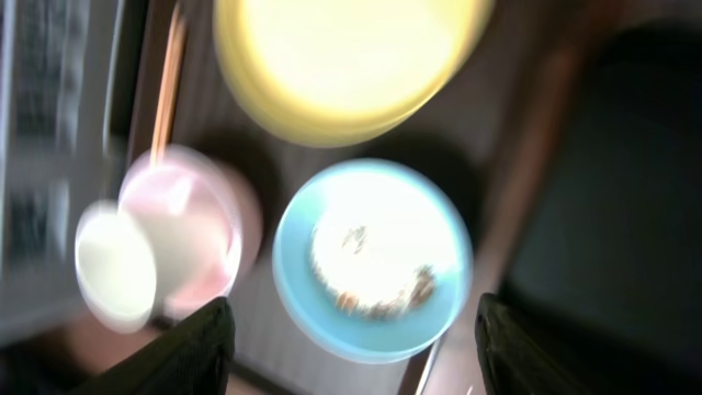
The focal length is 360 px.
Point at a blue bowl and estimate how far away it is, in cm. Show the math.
Location: (369, 184)
Edge pixels: (301, 189), (442, 331)
Apparent span = sqrt((442 - 301)^2 + (331 - 189)^2) = 200 px
Real span: about 12.6 cm
Depth = focal length * real span / apparent span = 360 * 12.6 / 200 = 22.7 cm
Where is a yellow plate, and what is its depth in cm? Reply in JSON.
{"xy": [335, 65], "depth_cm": 25.1}
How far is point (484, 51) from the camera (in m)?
0.222
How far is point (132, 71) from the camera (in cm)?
29.9
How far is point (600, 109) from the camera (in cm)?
20.4
